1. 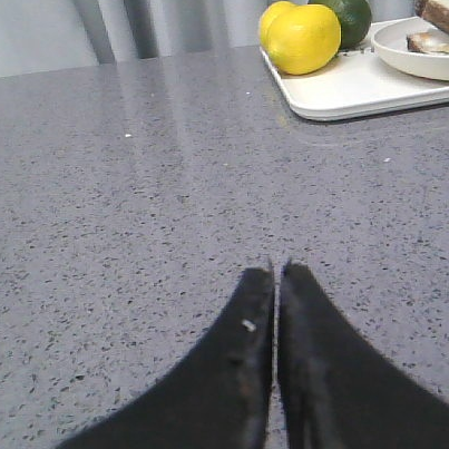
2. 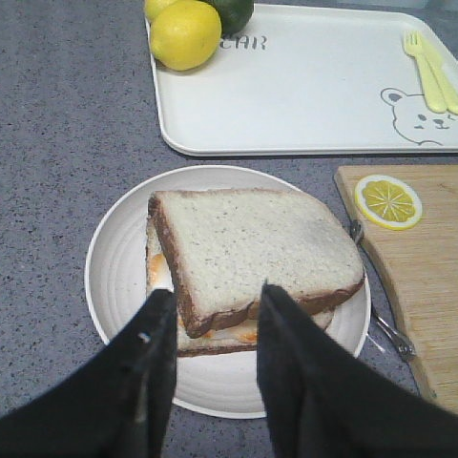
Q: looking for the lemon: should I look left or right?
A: right
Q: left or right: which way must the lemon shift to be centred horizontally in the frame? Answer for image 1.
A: left
